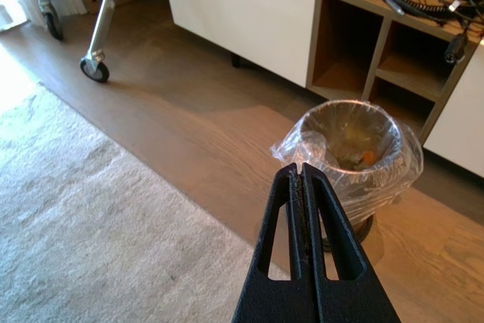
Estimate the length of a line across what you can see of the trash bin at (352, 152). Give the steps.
Physical size ≈ 24.6 cm
Edge pixels: (309, 110), (397, 196)
Size in pixels = √((397 − 309)² + (196 − 110)²) = 123 px
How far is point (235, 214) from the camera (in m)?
0.94
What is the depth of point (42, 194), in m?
0.97
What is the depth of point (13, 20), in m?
1.49
